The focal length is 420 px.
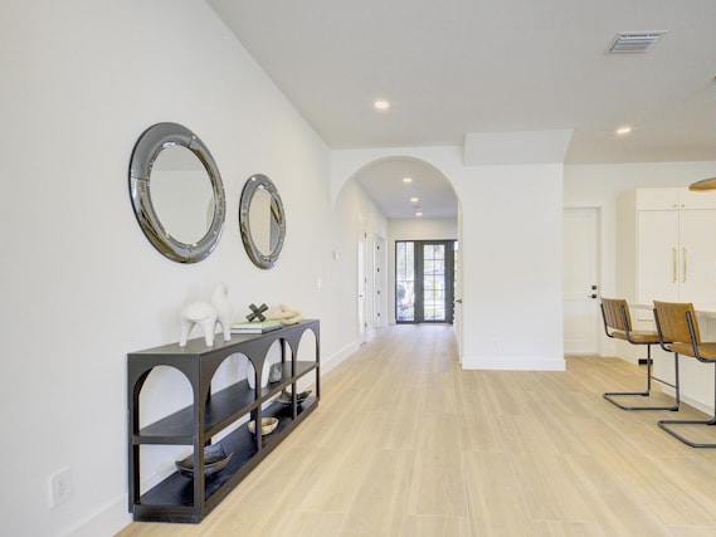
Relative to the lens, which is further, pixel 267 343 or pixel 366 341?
pixel 366 341

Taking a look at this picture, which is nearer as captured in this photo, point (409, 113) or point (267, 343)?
point (267, 343)

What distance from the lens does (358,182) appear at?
22.8ft

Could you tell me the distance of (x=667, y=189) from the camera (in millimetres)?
5489

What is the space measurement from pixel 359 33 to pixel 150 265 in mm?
2028

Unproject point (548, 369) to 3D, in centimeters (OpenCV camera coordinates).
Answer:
(233, 124, 519)

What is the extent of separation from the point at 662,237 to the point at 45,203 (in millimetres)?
6438

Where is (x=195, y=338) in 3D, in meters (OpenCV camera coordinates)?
(-0.89, 0.39, 2.34)

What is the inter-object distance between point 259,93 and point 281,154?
1.89ft

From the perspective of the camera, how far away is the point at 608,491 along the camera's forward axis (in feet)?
7.18

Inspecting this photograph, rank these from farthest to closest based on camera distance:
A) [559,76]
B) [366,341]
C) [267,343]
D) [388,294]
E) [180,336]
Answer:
[388,294] > [366,341] > [559,76] > [267,343] > [180,336]

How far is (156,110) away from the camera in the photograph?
6.81ft

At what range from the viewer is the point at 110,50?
179 cm

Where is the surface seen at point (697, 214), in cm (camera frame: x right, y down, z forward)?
(438, -70, 542)

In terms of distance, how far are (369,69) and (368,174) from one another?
3.23 m

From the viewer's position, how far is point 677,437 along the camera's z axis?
2.91 m

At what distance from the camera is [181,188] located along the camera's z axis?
2.23 meters

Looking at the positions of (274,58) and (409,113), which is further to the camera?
(409,113)

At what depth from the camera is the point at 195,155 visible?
238 cm

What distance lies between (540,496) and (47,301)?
2359 millimetres

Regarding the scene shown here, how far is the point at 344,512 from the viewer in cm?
202

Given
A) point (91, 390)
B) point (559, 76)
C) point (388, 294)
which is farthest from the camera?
point (388, 294)

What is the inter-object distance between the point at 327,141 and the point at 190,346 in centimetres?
362
